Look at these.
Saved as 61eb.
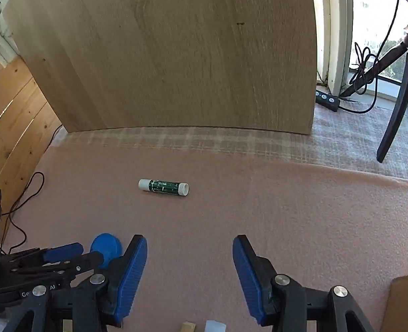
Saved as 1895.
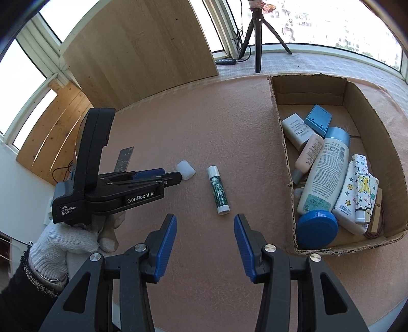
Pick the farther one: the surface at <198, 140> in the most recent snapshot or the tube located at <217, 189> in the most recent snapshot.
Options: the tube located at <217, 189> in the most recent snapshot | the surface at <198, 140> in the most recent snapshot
the surface at <198, 140> in the most recent snapshot
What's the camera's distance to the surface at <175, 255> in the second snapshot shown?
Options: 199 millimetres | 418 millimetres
199 millimetres
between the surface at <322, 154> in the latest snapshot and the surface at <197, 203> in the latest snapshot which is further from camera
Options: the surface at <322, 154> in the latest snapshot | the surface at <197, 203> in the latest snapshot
the surface at <197, 203> in the latest snapshot
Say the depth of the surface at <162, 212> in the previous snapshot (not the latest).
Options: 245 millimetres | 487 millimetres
245 millimetres
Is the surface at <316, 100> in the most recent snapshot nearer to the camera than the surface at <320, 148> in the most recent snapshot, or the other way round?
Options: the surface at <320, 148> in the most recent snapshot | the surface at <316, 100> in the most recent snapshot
the surface at <320, 148> in the most recent snapshot
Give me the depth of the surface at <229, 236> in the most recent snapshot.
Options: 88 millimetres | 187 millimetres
187 millimetres
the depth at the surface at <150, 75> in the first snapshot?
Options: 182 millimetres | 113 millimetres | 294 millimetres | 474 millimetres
294 millimetres
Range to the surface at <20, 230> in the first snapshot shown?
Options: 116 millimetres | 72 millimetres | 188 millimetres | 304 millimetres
304 millimetres
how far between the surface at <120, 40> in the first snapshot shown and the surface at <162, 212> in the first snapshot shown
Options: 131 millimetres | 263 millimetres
263 millimetres
